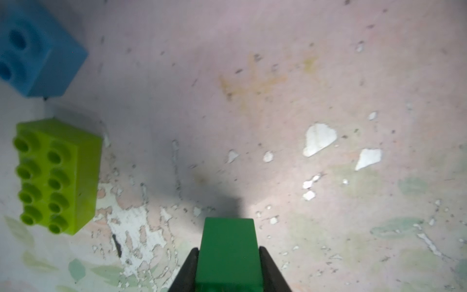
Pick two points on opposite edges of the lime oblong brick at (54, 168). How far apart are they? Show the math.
Actual size ≈ 6.4 cm
Opposite edges: (48, 230), (59, 120)
Apparent size = √((59 − 48)² + (230 − 120)²) = 111 px
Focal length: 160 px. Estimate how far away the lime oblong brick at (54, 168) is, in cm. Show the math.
Distance from the camera = focal length × actual size / apparent size = 160 × 6.4 / 111 = 9.2 cm
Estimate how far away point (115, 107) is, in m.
0.097
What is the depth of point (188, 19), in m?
0.081
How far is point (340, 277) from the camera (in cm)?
13.8
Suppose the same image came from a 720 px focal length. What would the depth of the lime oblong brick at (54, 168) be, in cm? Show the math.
Distance from the camera = focal length × actual size / apparent size = 720 × 6.4 / 111 = 41.5 cm
